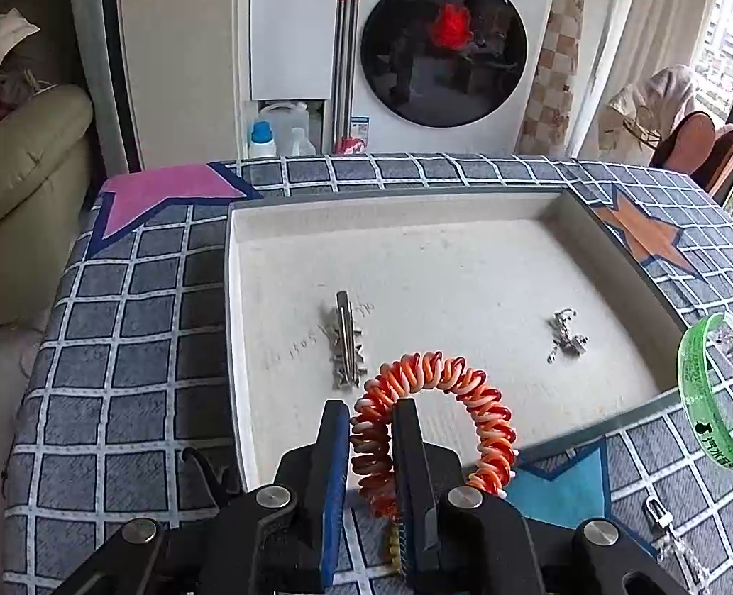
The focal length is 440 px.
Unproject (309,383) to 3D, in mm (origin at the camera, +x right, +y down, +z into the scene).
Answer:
(-32, 48, 240)

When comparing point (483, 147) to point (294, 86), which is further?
point (483, 147)

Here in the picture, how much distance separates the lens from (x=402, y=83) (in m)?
1.162

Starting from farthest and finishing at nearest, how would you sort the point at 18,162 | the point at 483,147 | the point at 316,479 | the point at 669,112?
the point at 483,147
the point at 669,112
the point at 18,162
the point at 316,479

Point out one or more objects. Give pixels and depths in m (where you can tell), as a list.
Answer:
- small silver charm (565,336): 0.275 m
- tray (616,252): 0.313 m
- hair clip (343,340): 0.253 m
- coil tie (429,418)

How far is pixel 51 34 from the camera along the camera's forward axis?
0.719 m

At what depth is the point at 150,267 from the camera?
302 mm

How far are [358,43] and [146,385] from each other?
1.124 metres

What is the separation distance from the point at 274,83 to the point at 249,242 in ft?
3.444

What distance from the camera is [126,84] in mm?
802

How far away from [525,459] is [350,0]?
986 mm

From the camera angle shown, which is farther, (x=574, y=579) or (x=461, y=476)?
(x=461, y=476)

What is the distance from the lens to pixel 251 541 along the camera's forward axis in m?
0.065

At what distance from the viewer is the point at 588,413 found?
237mm

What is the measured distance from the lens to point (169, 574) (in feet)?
0.198

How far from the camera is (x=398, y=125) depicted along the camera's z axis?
1.267 metres

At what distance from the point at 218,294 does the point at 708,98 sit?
1.418 metres

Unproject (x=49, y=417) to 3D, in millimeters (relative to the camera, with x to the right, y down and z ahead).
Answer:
(-190, 71, 205)
